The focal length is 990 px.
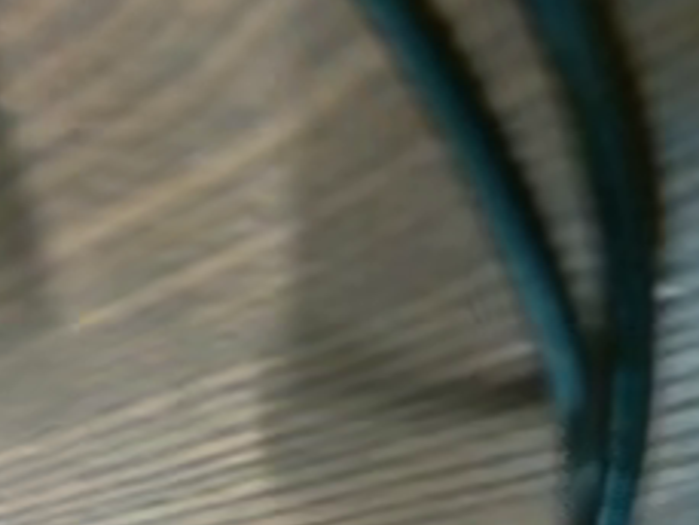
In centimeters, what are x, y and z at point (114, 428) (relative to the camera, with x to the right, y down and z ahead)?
(-2.9, 2.1, 12.9)

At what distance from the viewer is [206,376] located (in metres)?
0.114

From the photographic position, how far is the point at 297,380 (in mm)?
108

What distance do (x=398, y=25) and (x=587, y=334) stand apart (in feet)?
0.105

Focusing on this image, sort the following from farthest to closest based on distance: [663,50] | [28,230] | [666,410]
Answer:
[28,230], [666,410], [663,50]

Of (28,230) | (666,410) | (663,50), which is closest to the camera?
(663,50)

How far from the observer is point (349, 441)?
11.1 cm

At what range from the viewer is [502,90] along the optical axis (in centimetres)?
7.6

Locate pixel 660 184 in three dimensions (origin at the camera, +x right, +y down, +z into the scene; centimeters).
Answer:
(2.4, -0.6, 7.5)

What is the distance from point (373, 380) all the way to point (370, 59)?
0.121 feet

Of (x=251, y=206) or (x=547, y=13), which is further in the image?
(x=251, y=206)

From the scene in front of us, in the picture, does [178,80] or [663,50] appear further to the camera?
[178,80]

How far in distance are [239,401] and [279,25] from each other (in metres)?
0.049

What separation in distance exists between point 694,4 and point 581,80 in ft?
0.034

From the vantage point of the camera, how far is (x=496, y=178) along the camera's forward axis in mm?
81

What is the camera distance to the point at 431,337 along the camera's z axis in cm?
9.6

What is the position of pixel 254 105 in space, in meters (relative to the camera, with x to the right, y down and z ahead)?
(-0.008, -0.013, 0.087)

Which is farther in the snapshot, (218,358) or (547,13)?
(218,358)

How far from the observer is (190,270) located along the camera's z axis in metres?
0.104

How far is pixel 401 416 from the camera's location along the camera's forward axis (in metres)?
0.105

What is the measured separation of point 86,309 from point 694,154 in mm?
71

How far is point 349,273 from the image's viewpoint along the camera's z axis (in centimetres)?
9.5
